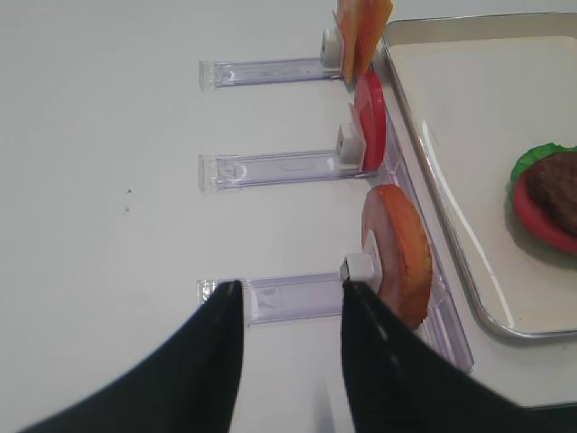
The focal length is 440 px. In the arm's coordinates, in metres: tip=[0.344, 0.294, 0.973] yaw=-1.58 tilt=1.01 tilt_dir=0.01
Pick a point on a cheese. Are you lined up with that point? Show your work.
Cheese: at (361, 27)
Where the gripper would land, going straight down: (302, 429)
Gap right in the image ≈ 0.069 m
Gap up in the image ≈ 0.337 m
Image right, in the arm's axes = (cos(yaw), sin(yaw)) = (cos(-1.58), sin(-1.58)) = (-0.009, -1.000)
Image up, in the arm's axes = (-sin(yaw), cos(yaw)) = (1.000, -0.009)
Move = gap right × image right + gap up × image up = 0.069 × (-0.009, -1.000) + 0.337 × (1.000, -0.009) = (0.336, -0.072) m
New position = tip + move = (0.344, 0.294) + (0.336, -0.072) = (0.680, 0.222) m
Length of the move = √(0.336² + (-0.072)²) = 0.344 m
Lined up (within 0.02 m)? 0.344 ≥ 0.02, so no
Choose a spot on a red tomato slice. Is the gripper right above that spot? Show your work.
Red tomato slice: at (369, 122)
Where the gripper would land, going straight down: (302, 429)
Gap right in the image ≈ 0.062 m
Gap up in the image ≈ 0.212 m
Image right, in the arm's axes = (cos(yaw), sin(yaw)) = (cos(-1.58), sin(-1.58)) = (-0.009, -1.000)
Image up, in the arm's axes = (-sin(yaw), cos(yaw)) = (1.000, -0.009)
Move = gap right × image right + gap up × image up = 0.062 × (-0.009, -1.000) + 0.212 × (1.000, -0.009) = (0.211, -0.064) m
New position = tip + move = (0.344, 0.294) + (0.211, -0.064) = (0.555, 0.230) m
Length of the move = √(0.211² + (-0.064)²) = 0.220 m
Lined up (within 0.02 m)? 0.220 ≥ 0.02, so no
